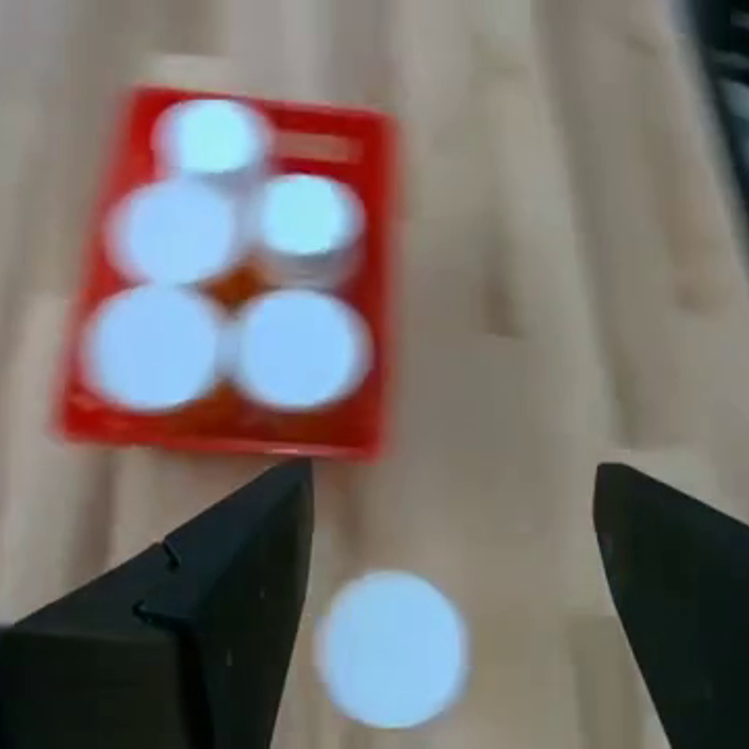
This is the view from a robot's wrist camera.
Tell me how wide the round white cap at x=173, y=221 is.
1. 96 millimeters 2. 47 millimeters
2

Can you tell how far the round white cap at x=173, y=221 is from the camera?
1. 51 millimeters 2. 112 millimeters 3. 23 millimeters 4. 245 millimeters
4

